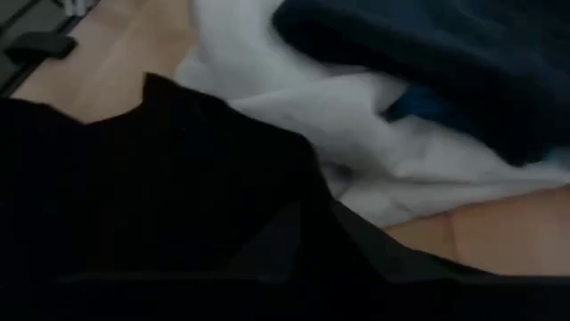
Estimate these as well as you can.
The side offset from the fingertips to the black cloth at 175,219 works out to 0.073 m left.
The distance from the camera to the black cloth at 175,219 is 0.161 m.
Ignoring sideways offset, the black garment at 479,49 is ahead of the fingertips along the tool axis by 0.029 m.
Looking through the camera, the white cloth at 426,170 is about 0.143 m away.
